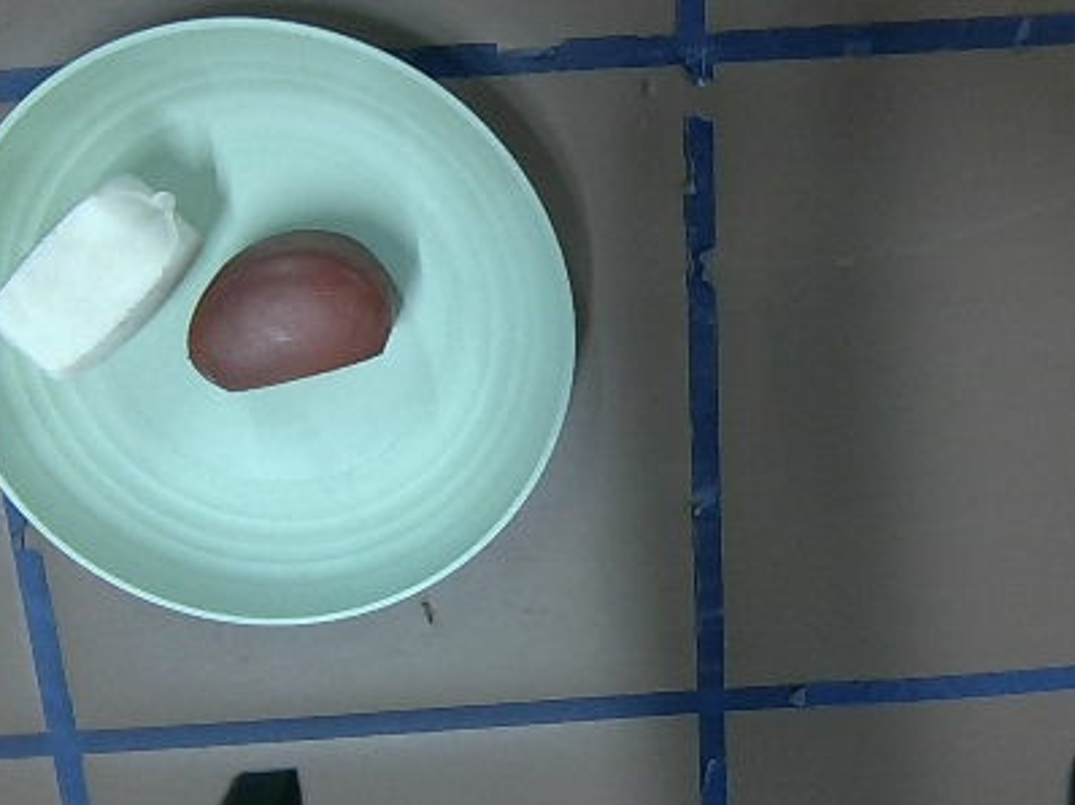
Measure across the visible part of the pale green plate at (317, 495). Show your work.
Actual size ≈ 19.9 cm
Edges: (135, 593), (376, 52)
Size in pixels = √((376 - 135)² + (593 - 52)²) = 592 px
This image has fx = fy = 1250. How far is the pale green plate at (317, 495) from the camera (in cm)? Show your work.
Depth = focal length × actual size / size in pixels = 1250 × 19.9 / 592 = 42.0 cm
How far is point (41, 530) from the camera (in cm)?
41.4
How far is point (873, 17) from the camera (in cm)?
40.3
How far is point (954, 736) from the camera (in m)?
0.481
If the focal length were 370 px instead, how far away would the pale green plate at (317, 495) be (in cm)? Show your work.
Depth = focal length × actual size / size in pixels = 370 × 19.9 / 592 = 12.4 cm
